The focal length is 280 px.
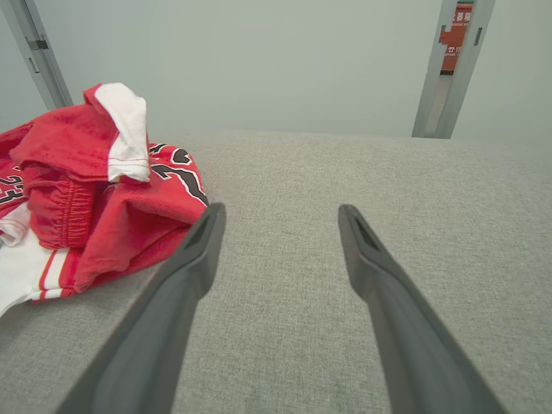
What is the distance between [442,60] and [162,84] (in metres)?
0.672

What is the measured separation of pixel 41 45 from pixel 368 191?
88.1 centimetres

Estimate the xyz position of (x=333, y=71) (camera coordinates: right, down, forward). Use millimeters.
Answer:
(135, -317, 649)

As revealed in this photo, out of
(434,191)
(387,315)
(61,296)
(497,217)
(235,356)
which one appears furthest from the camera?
(434,191)

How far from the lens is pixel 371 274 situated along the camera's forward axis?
0.079 metres

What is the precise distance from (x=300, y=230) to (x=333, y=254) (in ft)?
0.126

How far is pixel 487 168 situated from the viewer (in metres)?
0.335

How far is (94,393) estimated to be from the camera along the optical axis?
5.2cm

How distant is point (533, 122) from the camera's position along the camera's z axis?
0.652 metres

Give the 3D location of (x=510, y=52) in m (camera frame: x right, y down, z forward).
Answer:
(0.505, -0.333, 0.576)

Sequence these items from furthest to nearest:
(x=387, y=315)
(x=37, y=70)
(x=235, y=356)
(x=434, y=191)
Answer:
1. (x=37, y=70)
2. (x=434, y=191)
3. (x=235, y=356)
4. (x=387, y=315)

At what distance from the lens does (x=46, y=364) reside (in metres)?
0.181

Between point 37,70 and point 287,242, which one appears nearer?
point 287,242

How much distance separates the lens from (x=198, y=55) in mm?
661

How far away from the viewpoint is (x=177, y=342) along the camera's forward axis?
6.8 cm

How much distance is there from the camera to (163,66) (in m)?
0.685

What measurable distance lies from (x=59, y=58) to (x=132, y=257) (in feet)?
2.618

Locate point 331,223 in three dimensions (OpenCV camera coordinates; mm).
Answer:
(51, 16, 263)

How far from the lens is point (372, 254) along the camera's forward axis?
81 millimetres

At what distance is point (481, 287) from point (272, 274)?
154 millimetres

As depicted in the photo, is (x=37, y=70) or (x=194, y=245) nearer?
(x=194, y=245)

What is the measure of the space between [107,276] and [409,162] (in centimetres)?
34.3

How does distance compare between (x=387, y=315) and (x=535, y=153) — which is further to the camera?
(x=535, y=153)
